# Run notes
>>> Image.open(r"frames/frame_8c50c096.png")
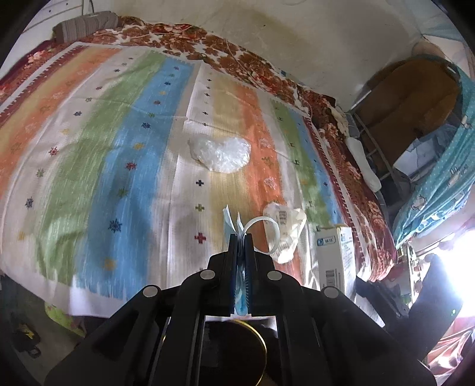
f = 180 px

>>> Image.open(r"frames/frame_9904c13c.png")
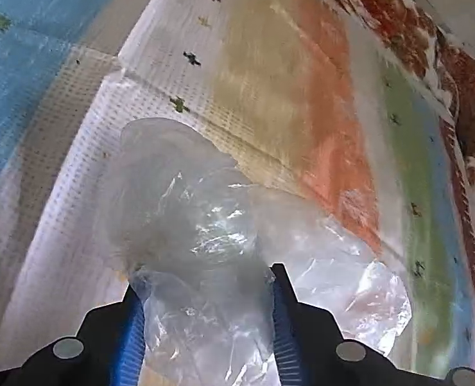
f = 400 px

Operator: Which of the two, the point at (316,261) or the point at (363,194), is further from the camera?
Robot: The point at (363,194)
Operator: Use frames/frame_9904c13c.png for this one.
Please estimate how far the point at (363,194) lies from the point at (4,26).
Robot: 34.9 cm
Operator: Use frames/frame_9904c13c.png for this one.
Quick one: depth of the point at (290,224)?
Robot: 15.2 cm
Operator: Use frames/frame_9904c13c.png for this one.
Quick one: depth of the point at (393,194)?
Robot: 44.6 cm
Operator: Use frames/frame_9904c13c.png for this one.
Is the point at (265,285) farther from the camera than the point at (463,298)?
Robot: No
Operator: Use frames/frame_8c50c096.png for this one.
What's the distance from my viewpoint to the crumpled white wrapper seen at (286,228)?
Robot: 36.9 cm
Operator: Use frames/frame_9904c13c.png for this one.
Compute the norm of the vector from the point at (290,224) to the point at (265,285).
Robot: 3.0 cm
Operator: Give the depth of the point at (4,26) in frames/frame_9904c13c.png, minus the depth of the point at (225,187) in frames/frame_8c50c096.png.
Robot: -18.3 cm
